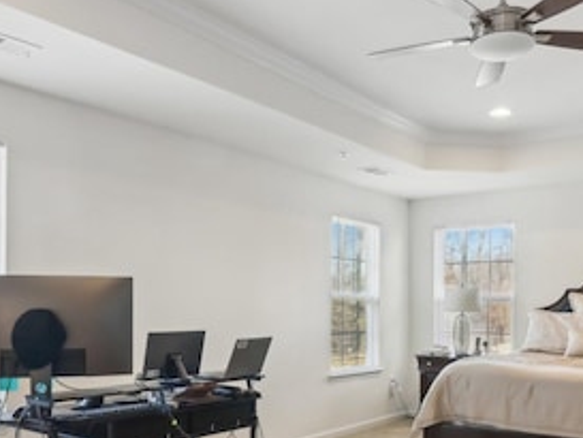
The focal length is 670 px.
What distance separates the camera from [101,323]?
274 centimetres

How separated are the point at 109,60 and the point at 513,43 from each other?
1942 millimetres

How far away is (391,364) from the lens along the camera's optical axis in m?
6.83

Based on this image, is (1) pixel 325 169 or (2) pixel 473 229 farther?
(2) pixel 473 229

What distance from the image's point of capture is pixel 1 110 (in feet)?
12.6

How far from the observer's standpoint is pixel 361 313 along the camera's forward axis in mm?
6603

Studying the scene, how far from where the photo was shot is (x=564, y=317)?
5.61 meters

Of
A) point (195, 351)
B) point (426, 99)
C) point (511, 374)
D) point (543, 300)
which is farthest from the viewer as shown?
point (543, 300)

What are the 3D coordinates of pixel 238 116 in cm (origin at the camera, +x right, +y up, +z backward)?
(-33, 62, -435)

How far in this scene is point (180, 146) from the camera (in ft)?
15.7

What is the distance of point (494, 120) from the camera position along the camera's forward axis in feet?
18.1

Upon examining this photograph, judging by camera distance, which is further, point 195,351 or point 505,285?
point 505,285

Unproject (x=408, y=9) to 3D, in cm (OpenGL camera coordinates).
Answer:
(61, 104, -353)

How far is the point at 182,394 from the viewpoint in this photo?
3.11 metres

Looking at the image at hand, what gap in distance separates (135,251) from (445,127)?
2871 mm

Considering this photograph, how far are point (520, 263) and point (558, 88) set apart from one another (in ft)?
7.52

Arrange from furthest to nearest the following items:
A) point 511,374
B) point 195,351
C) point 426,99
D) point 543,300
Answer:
point 543,300 > point 426,99 > point 511,374 > point 195,351

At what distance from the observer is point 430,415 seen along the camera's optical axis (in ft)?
14.2

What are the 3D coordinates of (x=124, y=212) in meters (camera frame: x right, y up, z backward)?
(-1.06, 0.02, -4.37)

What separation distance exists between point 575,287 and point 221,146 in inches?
140

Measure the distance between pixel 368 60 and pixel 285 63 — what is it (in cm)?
52

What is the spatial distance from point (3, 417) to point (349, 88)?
3.07 metres

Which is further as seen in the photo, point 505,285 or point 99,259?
point 505,285
